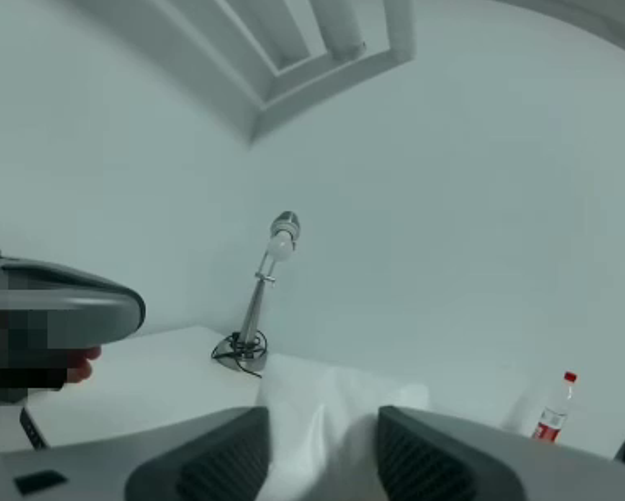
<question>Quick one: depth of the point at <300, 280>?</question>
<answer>roughly 30.4 inches</answer>
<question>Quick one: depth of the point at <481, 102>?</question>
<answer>roughly 26.4 inches</answer>
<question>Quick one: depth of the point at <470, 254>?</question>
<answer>roughly 24.3 inches</answer>
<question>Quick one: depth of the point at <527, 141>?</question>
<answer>roughly 23.8 inches</answer>
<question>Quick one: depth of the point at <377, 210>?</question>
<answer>roughly 28.6 inches</answer>
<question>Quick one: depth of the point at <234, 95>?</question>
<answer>roughly 31.9 inches</answer>
